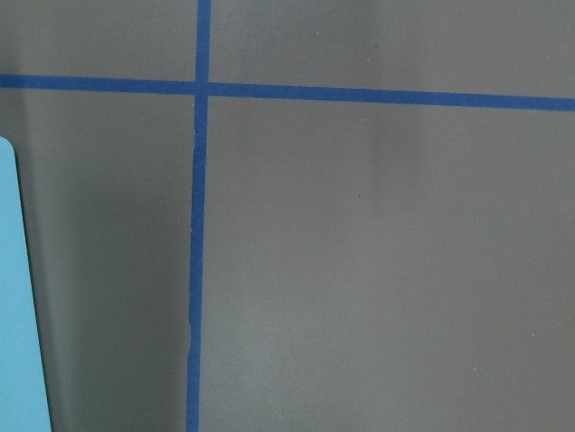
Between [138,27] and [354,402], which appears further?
[354,402]

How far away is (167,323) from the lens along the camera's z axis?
334 mm

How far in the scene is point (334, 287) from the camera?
33.8cm

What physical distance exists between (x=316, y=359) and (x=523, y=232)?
0.198m

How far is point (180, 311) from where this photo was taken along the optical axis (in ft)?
1.095

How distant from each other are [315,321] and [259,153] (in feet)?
0.468

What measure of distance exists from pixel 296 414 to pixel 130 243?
0.635ft

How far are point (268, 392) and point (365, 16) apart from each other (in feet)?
1.015

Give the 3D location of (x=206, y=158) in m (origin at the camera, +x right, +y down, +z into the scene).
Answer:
(-0.063, -0.045, 0.327)

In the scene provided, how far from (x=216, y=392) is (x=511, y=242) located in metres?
0.270

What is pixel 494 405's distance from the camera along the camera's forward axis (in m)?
0.349

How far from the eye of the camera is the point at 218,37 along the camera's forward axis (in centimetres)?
32.1

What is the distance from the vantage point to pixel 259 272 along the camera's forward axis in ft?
1.098

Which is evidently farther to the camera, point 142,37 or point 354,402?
point 354,402

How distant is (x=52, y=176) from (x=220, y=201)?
0.427ft

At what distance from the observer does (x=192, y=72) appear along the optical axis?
12.68 inches

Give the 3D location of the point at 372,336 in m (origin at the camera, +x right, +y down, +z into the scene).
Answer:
(0.070, 0.098, 0.341)

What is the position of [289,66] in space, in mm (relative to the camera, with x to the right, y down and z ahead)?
(2, -116, 325)

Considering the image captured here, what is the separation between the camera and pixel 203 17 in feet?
1.050

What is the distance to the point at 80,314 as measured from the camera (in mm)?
330
